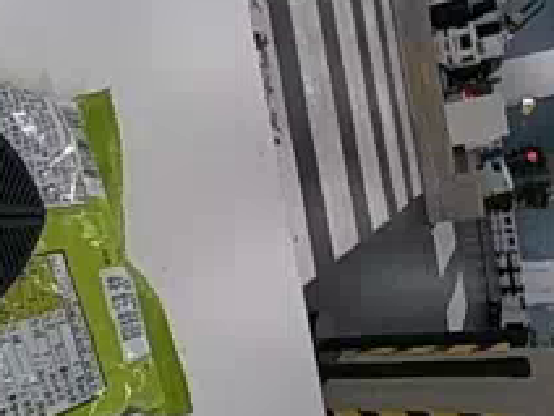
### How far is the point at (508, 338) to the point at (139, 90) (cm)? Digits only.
240.0

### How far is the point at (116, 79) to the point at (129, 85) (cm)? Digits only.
1.2

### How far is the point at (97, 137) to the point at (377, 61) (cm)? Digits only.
491.1

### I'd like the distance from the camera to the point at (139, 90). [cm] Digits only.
35.6

